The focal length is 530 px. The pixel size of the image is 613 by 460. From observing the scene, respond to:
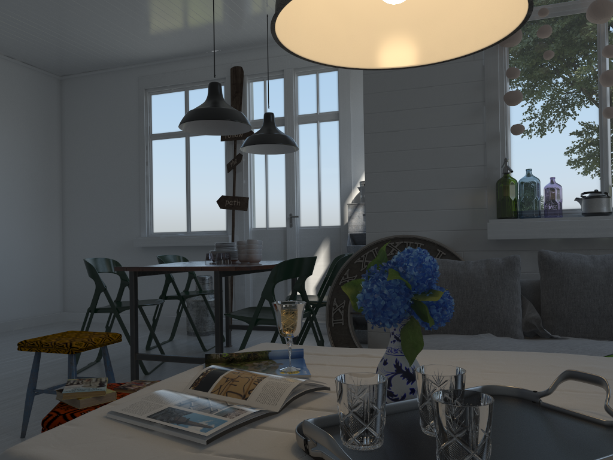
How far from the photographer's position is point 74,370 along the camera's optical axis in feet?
9.75

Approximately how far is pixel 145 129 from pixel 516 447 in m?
7.33

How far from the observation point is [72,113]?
7.92 m

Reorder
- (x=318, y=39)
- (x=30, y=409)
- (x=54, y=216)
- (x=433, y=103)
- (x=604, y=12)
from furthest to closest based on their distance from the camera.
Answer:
(x=54, y=216)
(x=433, y=103)
(x=604, y=12)
(x=30, y=409)
(x=318, y=39)

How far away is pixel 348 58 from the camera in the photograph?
60.5 inches

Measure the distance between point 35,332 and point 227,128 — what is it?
4.02 meters

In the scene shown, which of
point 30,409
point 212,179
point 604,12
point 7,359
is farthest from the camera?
point 212,179

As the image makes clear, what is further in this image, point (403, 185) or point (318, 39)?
point (403, 185)

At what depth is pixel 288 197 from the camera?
671 cm

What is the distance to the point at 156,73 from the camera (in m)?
7.42

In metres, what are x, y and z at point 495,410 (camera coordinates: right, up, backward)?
(0.40, -0.36, -1.12)

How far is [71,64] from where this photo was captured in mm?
7491

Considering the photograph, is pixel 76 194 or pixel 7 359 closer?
pixel 7 359

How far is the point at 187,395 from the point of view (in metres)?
1.21

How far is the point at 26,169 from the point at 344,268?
18.2 feet

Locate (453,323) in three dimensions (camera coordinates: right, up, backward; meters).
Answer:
(0.85, -0.49, -3.07)

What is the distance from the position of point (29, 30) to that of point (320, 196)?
3974mm

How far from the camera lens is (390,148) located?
392cm

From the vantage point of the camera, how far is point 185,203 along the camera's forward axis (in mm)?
7318

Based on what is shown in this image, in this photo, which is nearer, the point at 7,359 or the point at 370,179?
the point at 370,179

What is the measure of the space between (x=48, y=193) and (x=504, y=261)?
6802mm

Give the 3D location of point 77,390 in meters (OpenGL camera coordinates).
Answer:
(-0.75, -0.50, -1.74)

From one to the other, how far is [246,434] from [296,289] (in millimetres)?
3154
